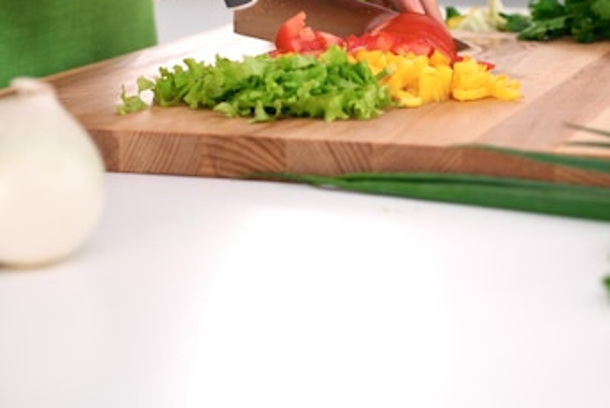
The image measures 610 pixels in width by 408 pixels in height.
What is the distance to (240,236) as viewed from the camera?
1.03 m

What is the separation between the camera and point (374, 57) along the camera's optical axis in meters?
1.38

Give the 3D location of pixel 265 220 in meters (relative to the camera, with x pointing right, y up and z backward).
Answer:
(-0.03, -0.01, -1.07)

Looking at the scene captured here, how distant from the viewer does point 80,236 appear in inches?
36.8

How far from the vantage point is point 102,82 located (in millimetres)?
1573

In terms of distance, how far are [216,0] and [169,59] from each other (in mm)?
1557

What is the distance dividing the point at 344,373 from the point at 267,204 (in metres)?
0.38

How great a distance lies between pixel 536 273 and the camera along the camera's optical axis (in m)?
0.92

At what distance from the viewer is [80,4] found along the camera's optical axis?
1.84 m

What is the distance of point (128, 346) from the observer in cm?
81

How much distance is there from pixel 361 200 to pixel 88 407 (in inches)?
17.1

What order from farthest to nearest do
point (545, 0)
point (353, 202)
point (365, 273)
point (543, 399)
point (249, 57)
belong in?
point (545, 0) → point (249, 57) → point (353, 202) → point (365, 273) → point (543, 399)

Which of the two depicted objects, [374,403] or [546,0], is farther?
[546,0]

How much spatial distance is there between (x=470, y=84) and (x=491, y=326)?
22.4 inches

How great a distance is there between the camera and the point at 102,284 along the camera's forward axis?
3.00ft

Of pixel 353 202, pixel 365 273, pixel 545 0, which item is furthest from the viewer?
pixel 545 0

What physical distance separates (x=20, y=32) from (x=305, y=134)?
612mm

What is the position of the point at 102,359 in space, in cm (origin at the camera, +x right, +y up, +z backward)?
(-10, -8, -79)

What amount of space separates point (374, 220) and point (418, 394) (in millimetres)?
343

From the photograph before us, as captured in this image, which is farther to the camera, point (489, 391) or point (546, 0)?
point (546, 0)

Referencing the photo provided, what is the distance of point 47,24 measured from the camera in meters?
1.78

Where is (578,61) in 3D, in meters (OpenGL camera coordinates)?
(0.28, 0.15, -1.59)

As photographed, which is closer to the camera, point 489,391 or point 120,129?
point 489,391
